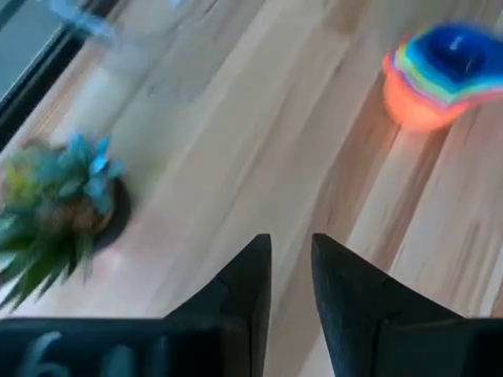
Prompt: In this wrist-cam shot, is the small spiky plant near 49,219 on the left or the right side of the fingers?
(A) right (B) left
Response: (B)

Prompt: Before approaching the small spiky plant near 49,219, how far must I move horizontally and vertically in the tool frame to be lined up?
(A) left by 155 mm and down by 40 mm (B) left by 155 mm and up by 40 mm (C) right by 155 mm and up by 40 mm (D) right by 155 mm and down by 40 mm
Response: (A)

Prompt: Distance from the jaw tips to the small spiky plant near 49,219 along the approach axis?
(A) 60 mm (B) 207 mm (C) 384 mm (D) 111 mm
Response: (D)

